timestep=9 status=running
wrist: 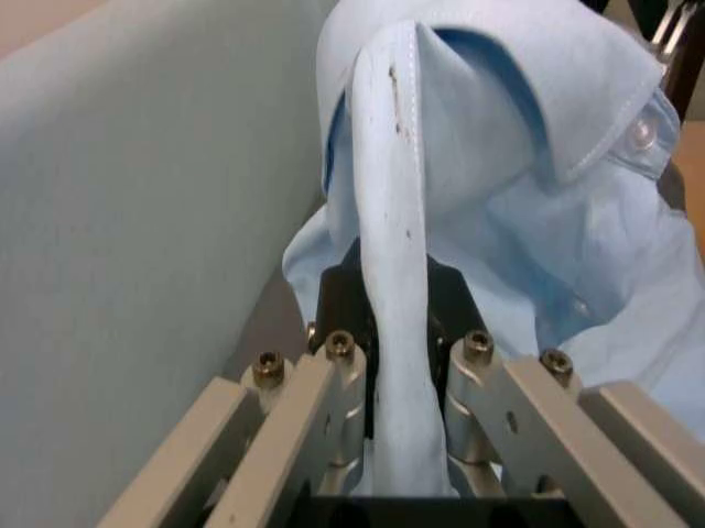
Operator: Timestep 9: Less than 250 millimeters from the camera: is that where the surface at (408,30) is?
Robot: Yes.
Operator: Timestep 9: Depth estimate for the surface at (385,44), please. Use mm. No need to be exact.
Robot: 116 millimeters, roughly.
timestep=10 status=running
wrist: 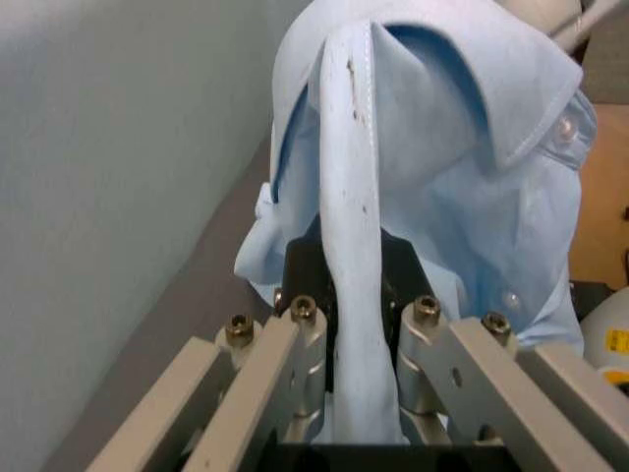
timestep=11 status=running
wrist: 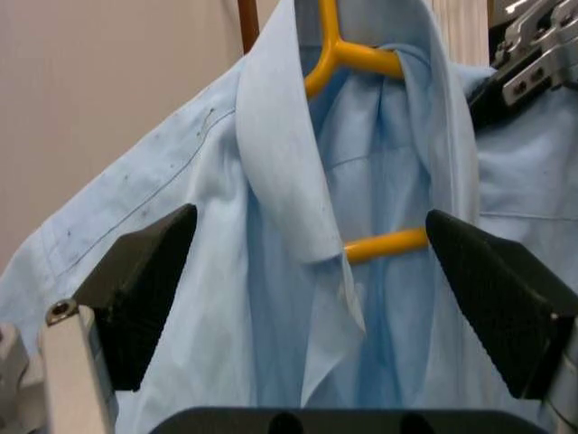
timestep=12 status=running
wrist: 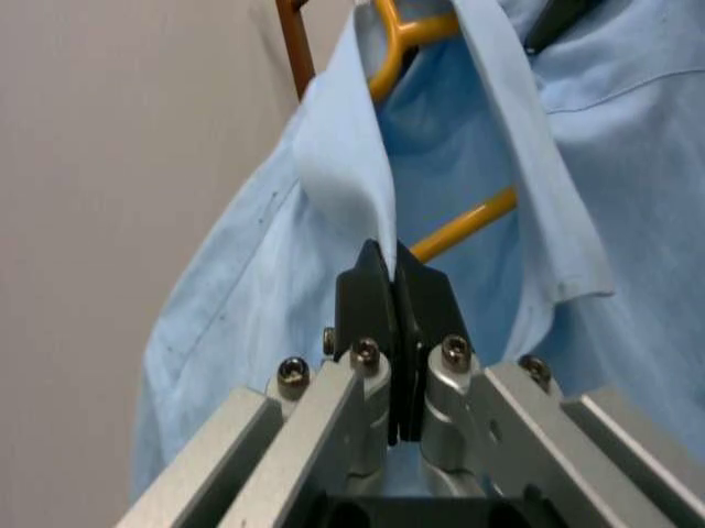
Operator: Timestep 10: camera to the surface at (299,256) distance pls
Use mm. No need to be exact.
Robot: Close to 116 millimeters.
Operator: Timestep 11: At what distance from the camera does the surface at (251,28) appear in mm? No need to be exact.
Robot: It's about 849 millimeters away.
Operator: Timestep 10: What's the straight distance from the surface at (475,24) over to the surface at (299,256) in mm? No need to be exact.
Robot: My estimate is 99 millimeters.
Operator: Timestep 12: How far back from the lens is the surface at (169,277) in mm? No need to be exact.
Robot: It's about 599 millimeters away.
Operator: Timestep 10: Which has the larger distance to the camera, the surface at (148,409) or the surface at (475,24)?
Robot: The surface at (475,24) is farther.
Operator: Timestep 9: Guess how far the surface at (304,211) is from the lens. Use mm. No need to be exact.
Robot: Around 742 millimeters.
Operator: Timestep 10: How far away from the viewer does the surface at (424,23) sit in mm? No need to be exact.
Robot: Its depth is about 124 millimeters.
